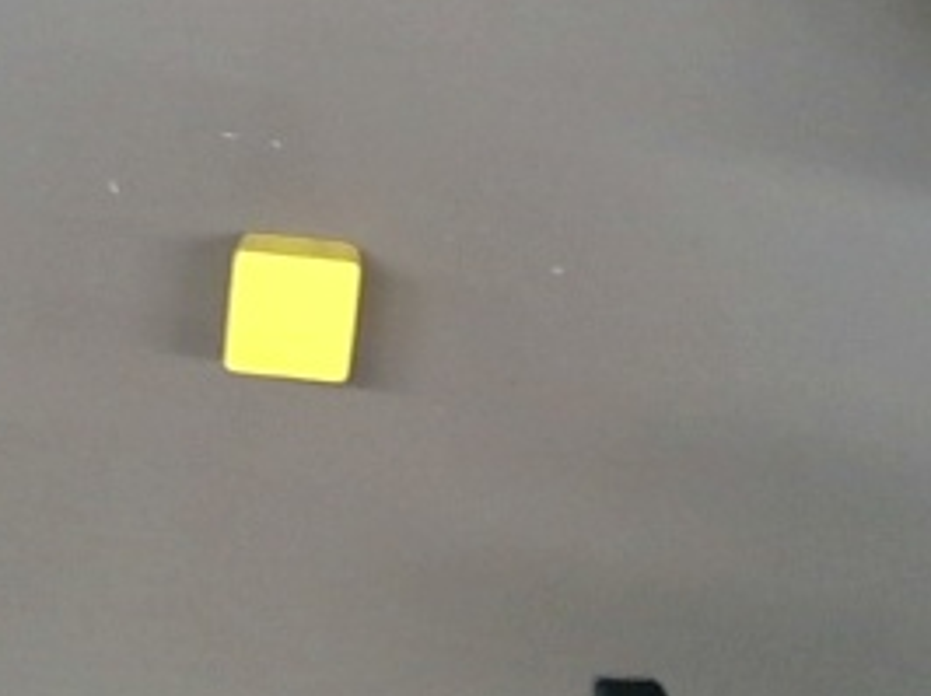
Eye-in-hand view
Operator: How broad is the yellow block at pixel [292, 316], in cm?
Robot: 5.0cm
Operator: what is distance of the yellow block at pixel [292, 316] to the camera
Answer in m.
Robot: 0.536m
